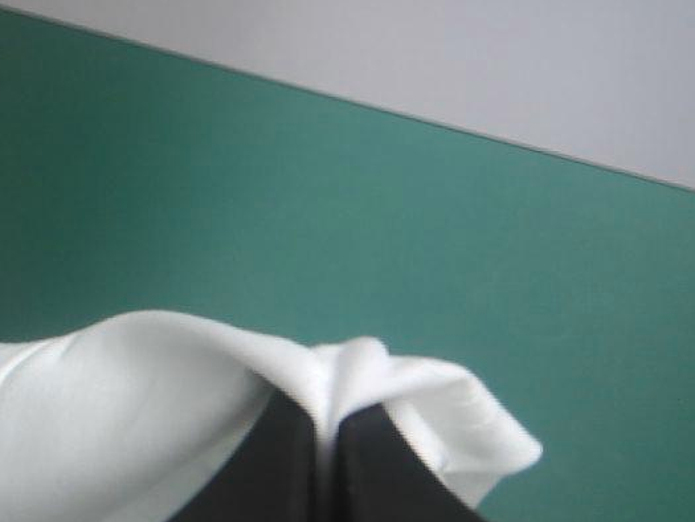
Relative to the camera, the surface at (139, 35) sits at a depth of 0.502 m.
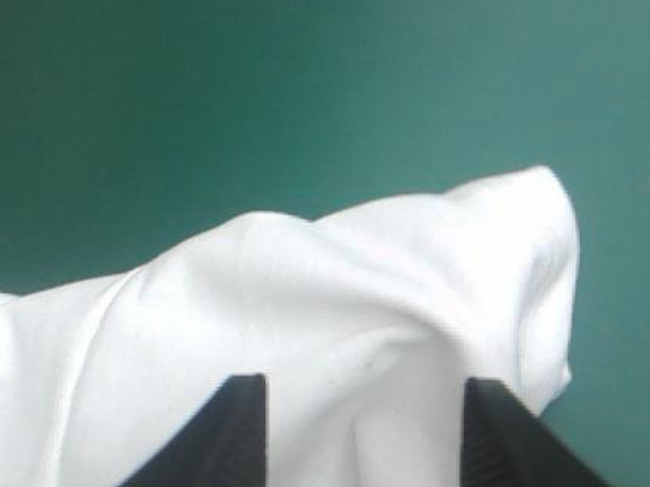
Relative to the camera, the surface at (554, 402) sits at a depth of 0.204 m.
